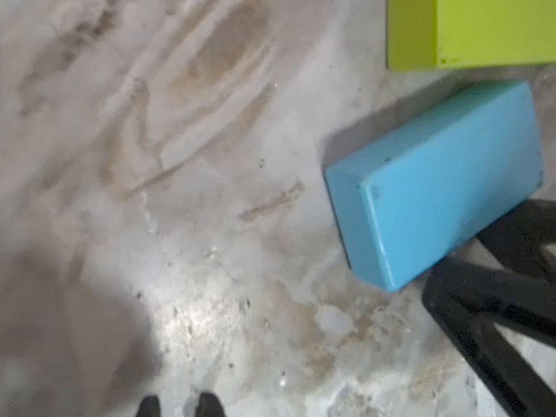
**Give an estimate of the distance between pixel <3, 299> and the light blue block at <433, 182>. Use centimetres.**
They're about 9.8 centimetres apart.

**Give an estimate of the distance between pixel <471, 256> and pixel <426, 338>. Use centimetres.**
They're about 2.6 centimetres apart.

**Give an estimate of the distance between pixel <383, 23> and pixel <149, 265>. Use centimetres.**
They're about 8.0 centimetres apart.

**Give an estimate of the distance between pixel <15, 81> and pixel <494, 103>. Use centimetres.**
They're about 11.3 centimetres apart.

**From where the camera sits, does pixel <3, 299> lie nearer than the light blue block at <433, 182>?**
Yes.

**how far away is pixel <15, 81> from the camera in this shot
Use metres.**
0.080 metres, roughly.

